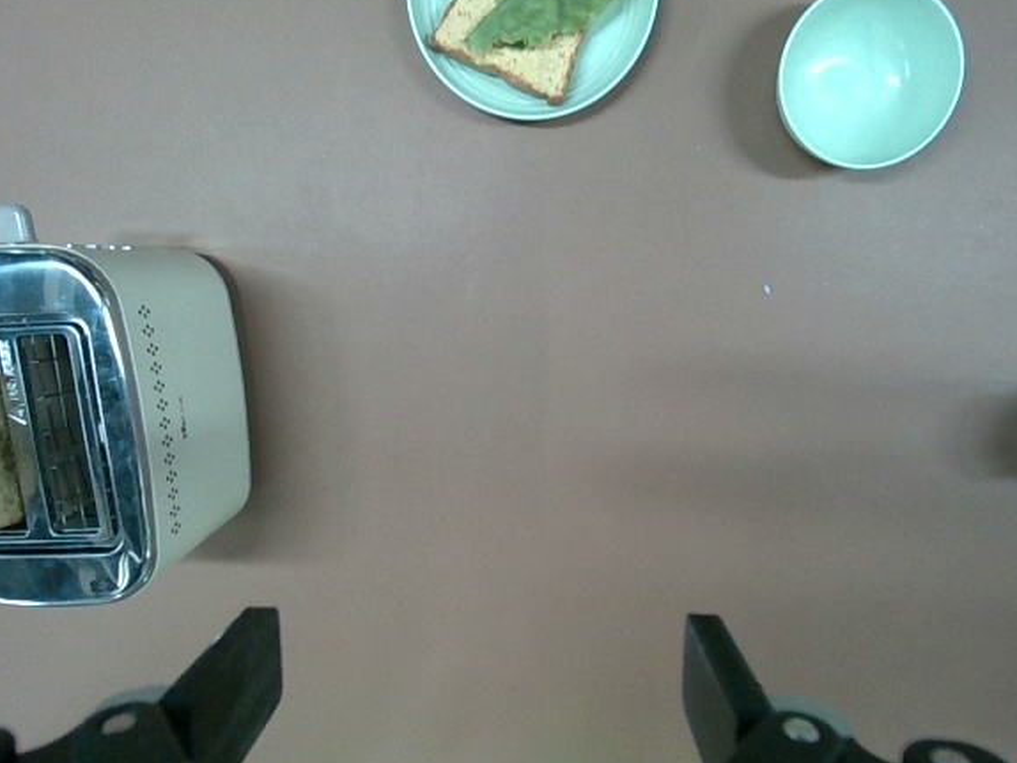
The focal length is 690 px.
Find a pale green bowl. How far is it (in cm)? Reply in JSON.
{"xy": [872, 61], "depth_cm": 53.9}
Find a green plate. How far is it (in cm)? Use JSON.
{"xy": [621, 30], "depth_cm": 54.4}
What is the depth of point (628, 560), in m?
0.640
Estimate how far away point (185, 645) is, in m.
0.679
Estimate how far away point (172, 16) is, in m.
0.568
